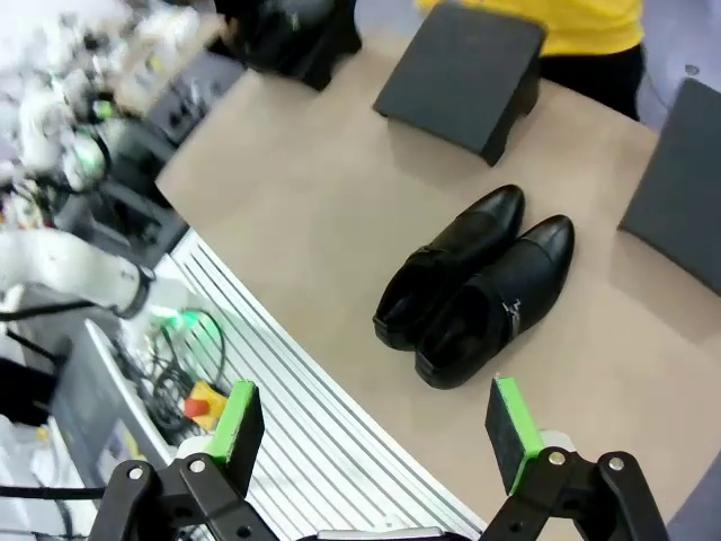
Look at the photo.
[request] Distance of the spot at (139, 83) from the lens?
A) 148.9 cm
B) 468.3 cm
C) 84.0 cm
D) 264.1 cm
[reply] A
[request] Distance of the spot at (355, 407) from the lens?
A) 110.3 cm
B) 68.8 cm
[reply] B
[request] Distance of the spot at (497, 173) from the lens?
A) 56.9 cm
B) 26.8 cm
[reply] A
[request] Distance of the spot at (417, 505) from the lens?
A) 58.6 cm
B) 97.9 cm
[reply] A
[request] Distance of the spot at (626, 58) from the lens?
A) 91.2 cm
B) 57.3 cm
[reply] B
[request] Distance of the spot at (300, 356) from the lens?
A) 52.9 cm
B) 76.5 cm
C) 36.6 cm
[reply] B
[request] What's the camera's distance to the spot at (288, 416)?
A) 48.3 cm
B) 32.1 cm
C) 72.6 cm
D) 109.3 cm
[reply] C
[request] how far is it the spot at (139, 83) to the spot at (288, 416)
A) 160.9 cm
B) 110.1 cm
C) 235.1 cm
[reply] A
